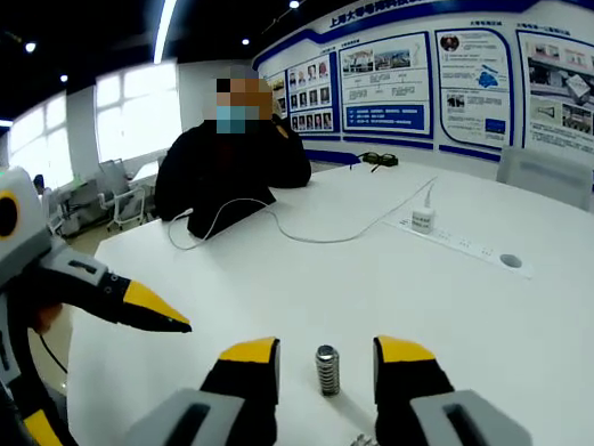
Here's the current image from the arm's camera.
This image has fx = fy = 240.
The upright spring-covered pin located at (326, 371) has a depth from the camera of 14 cm.
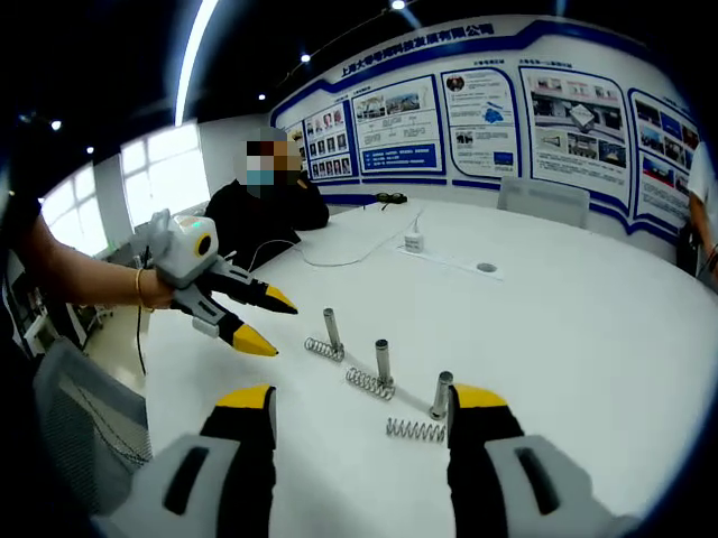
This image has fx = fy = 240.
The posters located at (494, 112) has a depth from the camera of 142 cm.
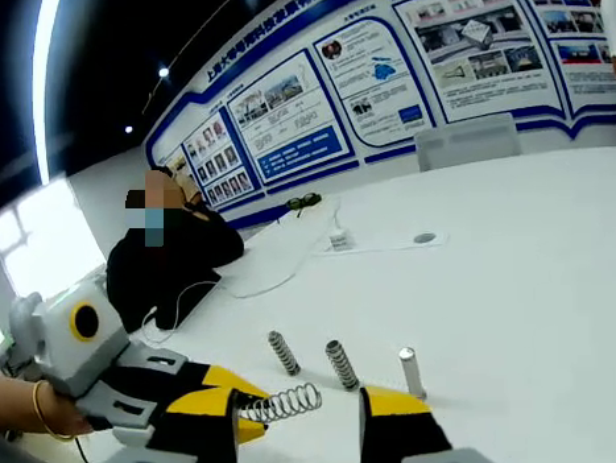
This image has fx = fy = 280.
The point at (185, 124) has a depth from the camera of 336 cm.
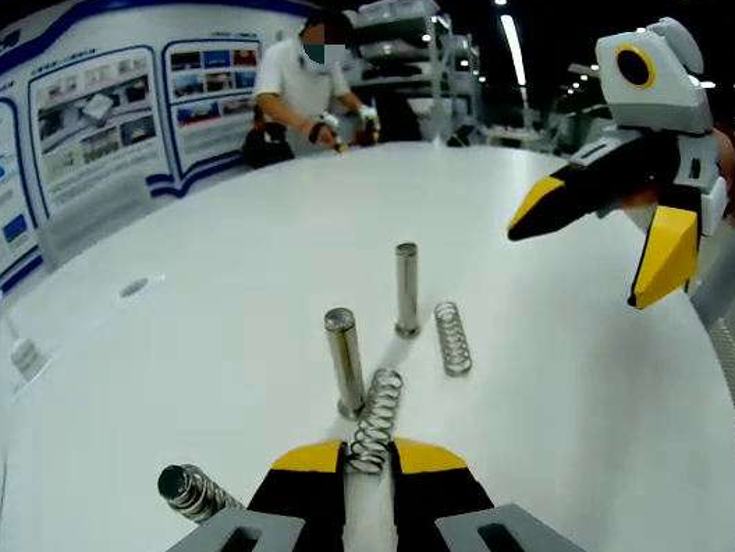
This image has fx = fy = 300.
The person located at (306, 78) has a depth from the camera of 114 cm.
